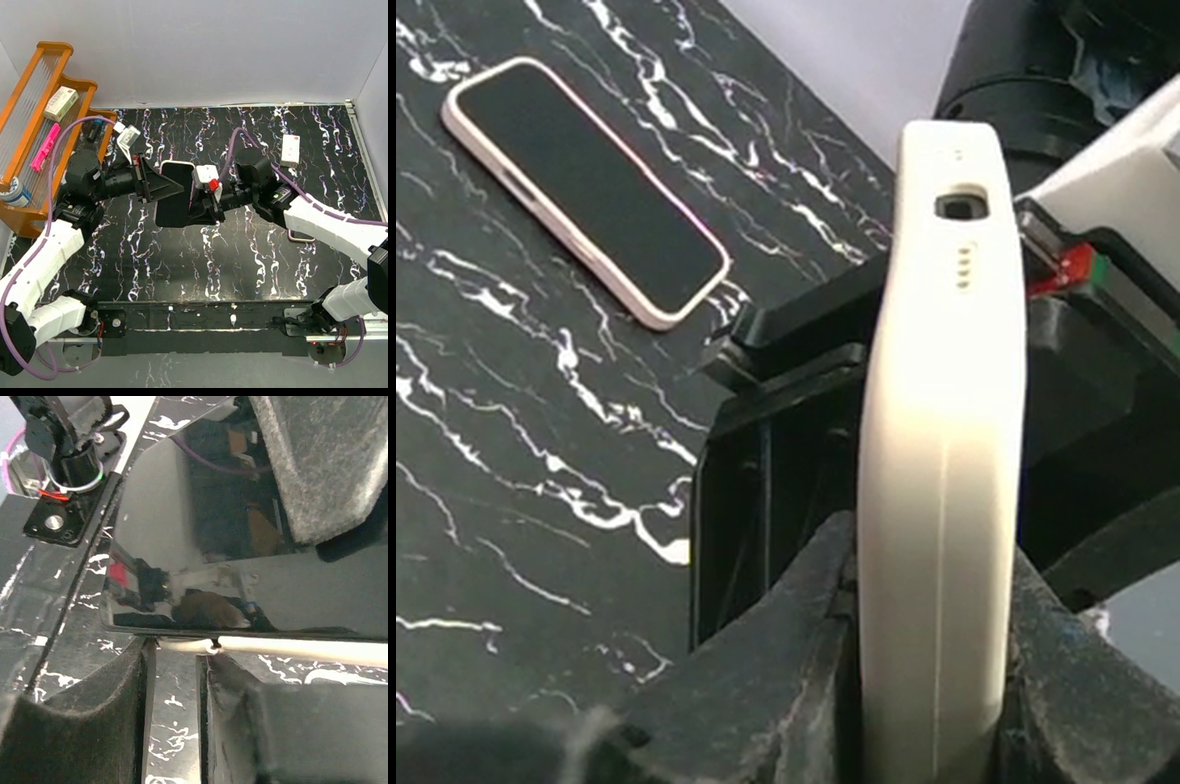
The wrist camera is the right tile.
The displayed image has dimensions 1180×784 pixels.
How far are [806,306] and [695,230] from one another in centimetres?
37.9

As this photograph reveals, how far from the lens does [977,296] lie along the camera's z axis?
87 mm

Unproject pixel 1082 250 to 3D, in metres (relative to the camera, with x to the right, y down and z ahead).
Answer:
(0.049, -0.023, 0.171)

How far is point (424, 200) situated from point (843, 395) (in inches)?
14.04

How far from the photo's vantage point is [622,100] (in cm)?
62.0

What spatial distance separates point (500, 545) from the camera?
1.447ft

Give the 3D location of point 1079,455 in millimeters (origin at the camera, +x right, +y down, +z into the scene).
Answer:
(54, 12, 191)

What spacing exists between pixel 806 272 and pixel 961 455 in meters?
0.576

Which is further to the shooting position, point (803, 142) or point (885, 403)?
point (803, 142)

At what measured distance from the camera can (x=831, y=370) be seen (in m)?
0.205

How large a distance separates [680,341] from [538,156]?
113 mm

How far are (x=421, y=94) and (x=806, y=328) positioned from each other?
14.99 inches

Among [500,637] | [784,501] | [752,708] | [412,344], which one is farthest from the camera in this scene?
[412,344]

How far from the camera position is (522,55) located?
22.40 inches

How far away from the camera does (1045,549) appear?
7.75 inches

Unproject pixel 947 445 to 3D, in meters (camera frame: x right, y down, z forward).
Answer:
(0.012, 0.004, 0.078)

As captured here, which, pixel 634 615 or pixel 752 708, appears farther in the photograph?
pixel 634 615

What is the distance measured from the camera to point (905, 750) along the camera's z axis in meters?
0.085

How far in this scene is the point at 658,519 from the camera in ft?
1.626

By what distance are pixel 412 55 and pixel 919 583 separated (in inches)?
20.73

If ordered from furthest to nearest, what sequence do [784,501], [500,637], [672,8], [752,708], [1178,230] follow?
[672,8] > [500,637] > [784,501] > [1178,230] > [752,708]

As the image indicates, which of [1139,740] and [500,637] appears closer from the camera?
[1139,740]

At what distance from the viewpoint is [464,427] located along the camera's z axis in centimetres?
45.8
